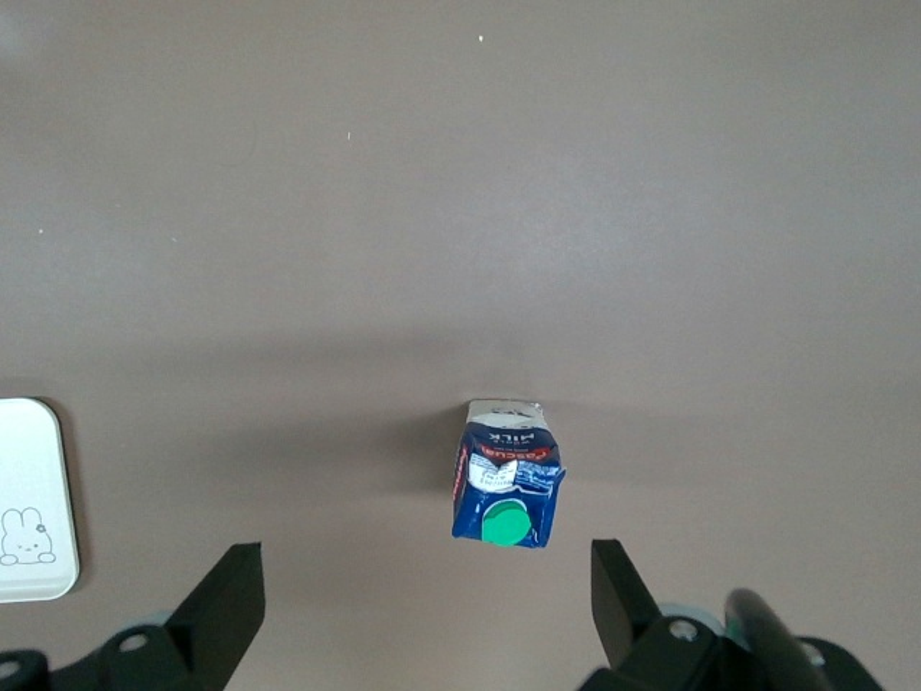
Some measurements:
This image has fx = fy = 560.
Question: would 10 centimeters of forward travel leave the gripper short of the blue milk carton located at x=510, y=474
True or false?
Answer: true

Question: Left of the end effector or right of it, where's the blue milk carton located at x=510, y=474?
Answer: right

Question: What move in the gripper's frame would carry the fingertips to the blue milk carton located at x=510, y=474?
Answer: right by 4.4 centimeters, then down by 5.0 centimeters, then forward by 20.7 centimeters

